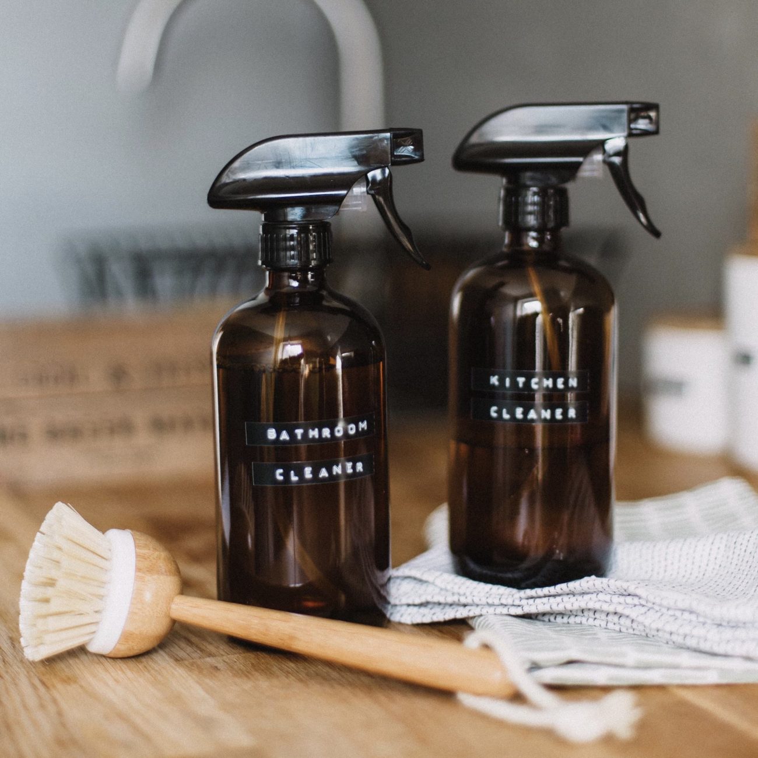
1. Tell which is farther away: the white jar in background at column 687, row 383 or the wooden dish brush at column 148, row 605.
white jar in background
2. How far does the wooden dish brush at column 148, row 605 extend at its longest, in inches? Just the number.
8.6
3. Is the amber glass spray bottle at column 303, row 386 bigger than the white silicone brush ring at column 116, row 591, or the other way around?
amber glass spray bottle
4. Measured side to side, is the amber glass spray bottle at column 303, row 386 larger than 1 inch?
Yes
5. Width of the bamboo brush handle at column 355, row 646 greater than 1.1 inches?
No
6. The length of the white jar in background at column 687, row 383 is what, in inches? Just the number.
3.9
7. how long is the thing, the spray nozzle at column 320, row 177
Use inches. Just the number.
3.7
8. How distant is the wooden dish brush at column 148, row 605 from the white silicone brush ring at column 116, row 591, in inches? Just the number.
0.7
